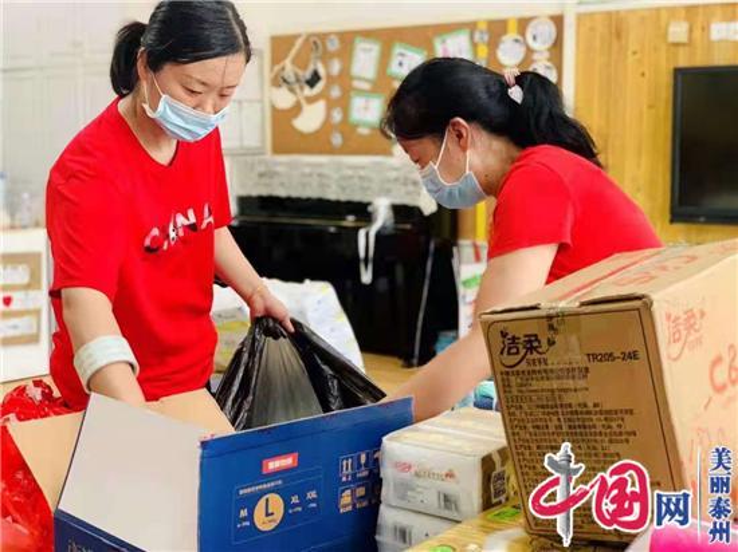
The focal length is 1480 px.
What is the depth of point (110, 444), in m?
2.351
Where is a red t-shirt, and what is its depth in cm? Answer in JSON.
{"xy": [137, 251], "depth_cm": 275.7}
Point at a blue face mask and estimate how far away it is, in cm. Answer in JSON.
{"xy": [181, 118], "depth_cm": 280.2}
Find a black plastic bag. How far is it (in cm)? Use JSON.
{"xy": [289, 378], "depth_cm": 303.7}
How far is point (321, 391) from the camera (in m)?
3.014
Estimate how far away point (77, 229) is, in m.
2.632
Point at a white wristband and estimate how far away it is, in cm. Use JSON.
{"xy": [102, 357], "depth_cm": 254.7}
